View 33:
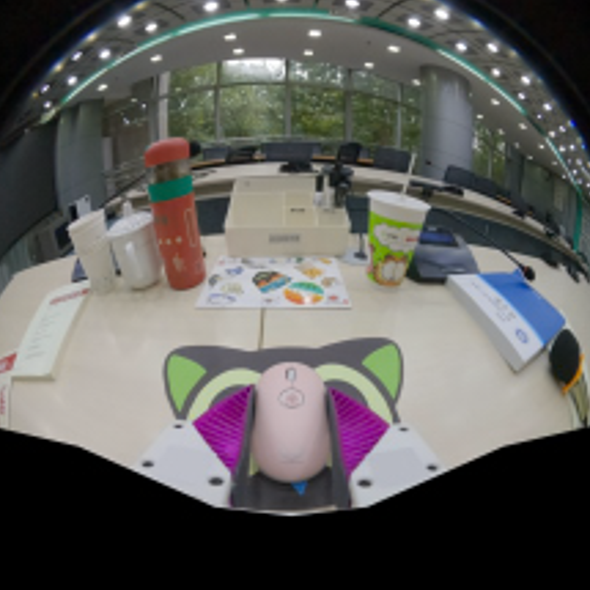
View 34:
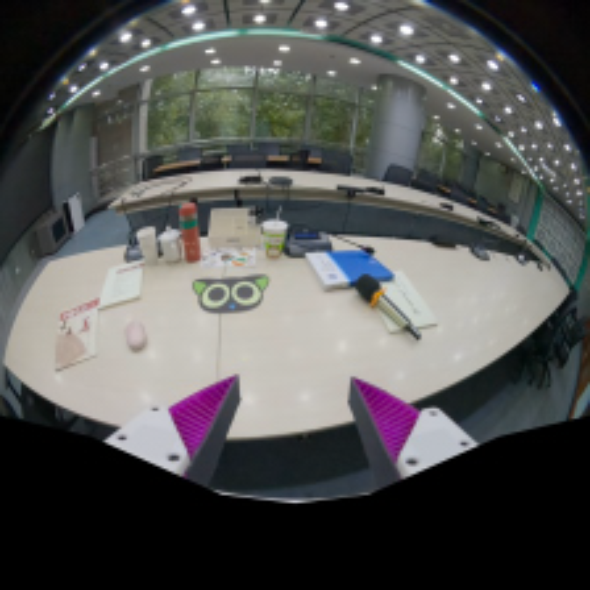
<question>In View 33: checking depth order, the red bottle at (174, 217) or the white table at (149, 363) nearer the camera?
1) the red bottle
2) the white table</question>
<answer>2)</answer>
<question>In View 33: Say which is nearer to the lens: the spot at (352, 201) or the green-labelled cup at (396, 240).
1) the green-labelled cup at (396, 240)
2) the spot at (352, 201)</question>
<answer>1)</answer>
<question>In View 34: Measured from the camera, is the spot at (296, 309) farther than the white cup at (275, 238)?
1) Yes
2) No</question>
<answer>2)</answer>
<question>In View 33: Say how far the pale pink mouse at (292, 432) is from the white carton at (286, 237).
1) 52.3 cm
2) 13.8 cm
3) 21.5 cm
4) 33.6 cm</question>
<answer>4)</answer>
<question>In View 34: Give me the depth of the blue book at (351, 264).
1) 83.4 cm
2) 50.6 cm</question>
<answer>1)</answer>
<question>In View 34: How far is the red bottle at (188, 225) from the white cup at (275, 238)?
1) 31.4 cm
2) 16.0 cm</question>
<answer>1)</answer>
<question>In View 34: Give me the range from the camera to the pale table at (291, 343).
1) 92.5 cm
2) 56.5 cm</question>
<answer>2)</answer>
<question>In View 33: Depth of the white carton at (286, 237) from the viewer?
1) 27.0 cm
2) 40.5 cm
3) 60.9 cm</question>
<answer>2)</answer>
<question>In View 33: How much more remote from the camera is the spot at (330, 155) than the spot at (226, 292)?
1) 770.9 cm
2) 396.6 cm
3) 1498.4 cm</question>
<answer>2)</answer>
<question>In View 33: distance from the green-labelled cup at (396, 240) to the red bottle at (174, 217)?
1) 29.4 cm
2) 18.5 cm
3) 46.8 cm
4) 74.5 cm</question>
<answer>1)</answer>
